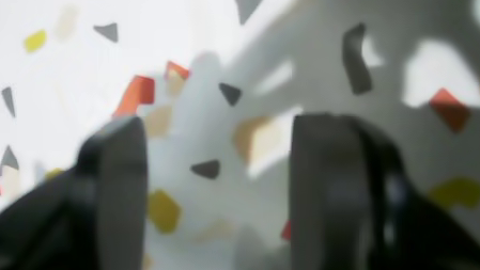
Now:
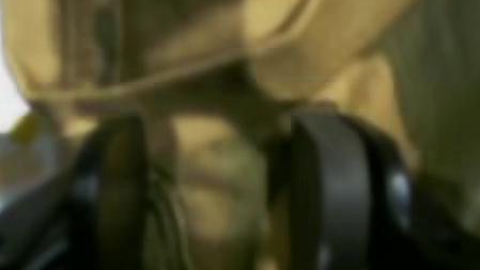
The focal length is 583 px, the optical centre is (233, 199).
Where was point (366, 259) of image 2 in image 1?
on the gripper
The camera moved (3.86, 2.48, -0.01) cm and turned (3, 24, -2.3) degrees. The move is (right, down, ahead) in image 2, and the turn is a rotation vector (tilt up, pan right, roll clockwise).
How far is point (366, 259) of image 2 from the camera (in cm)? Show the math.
In image 1: it moves with the camera, so can't triangulate
Estimated depth: about 8.8 cm
